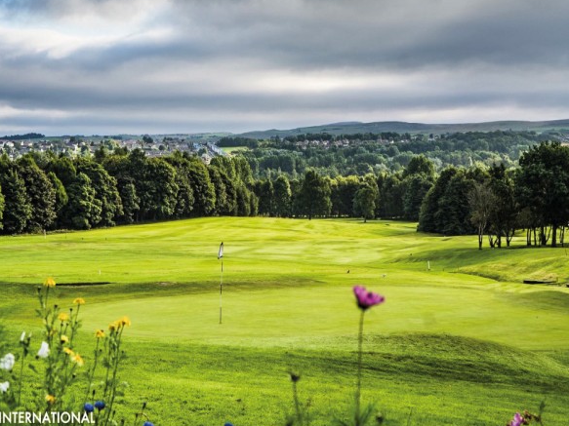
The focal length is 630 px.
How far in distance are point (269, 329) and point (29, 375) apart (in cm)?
1069

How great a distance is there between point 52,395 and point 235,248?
6434 centimetres

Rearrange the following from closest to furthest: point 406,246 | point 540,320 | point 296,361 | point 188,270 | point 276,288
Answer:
1. point 296,361
2. point 540,320
3. point 276,288
4. point 188,270
5. point 406,246

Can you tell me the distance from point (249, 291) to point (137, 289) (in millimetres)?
5575

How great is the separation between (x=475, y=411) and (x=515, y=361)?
5959 mm

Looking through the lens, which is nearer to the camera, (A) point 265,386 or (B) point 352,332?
(A) point 265,386

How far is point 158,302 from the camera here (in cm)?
2738

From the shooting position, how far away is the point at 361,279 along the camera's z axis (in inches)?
1519

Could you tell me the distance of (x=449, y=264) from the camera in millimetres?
59419

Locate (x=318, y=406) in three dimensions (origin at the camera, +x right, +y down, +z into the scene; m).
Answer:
(0.61, 3.48, 11.52)

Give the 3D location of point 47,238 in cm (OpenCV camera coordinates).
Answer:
(-2697, 289, 7208)

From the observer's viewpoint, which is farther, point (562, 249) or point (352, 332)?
point (562, 249)

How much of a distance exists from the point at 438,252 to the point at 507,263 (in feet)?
36.9

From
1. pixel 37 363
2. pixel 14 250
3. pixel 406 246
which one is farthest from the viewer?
pixel 406 246

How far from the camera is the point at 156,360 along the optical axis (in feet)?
49.2

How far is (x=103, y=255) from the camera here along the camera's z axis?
53801 mm

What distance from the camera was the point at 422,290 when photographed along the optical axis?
32.5m

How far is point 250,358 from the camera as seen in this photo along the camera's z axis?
1579cm

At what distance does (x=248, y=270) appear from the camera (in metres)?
42.3

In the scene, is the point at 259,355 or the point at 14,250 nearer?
the point at 259,355

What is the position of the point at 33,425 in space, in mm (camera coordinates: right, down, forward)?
(-2096, 1778, 5331)

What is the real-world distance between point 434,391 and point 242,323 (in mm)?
9505

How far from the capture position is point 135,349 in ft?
51.9
